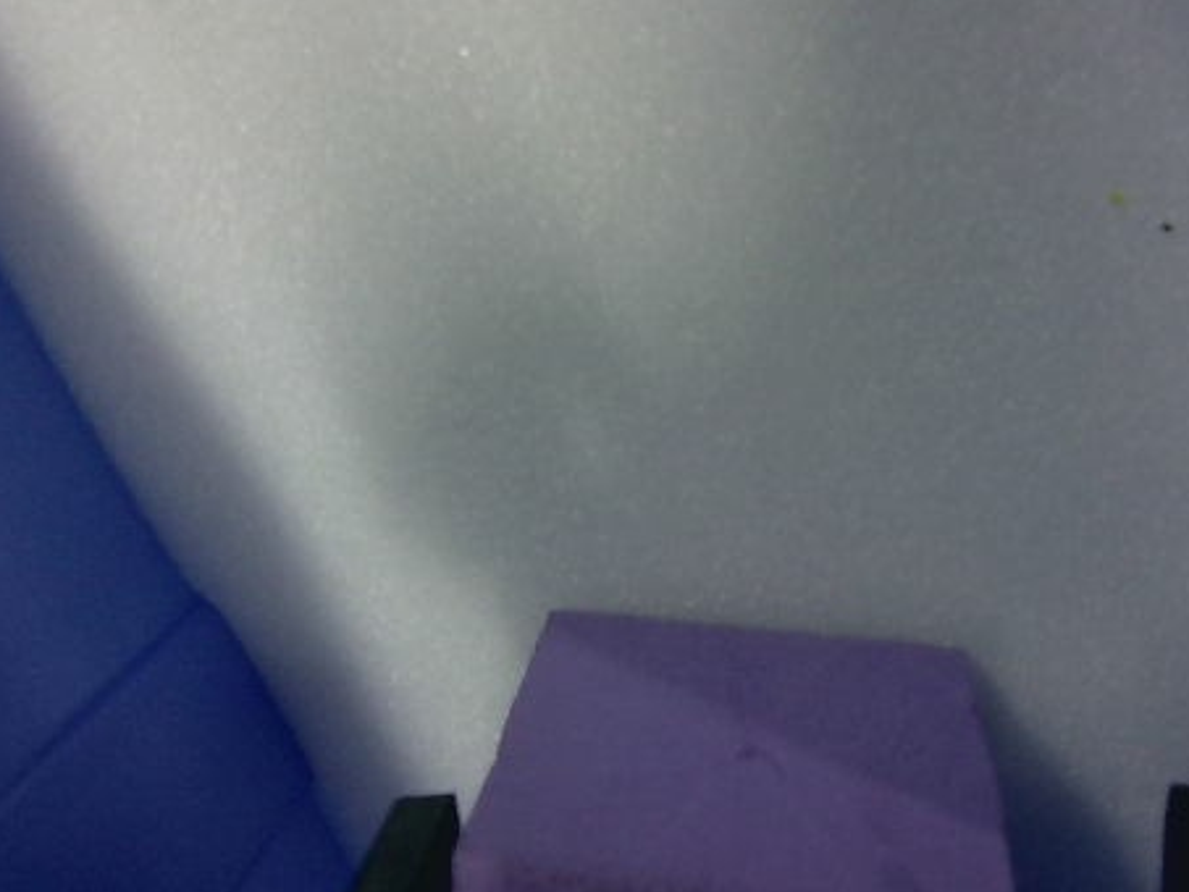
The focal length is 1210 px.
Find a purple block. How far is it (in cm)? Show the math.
Pixel: (746, 809)
Edges: (473, 815), (1001, 815)
Span in pixels = 1001 - 473 = 528 px
True span ~ 5.7 cm
Distance = focal length * true span / span in pixels = 1210 * 5.7 / 528 = 13.1 cm
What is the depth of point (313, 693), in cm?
18.1
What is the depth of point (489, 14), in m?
0.156
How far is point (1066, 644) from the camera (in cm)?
17.3
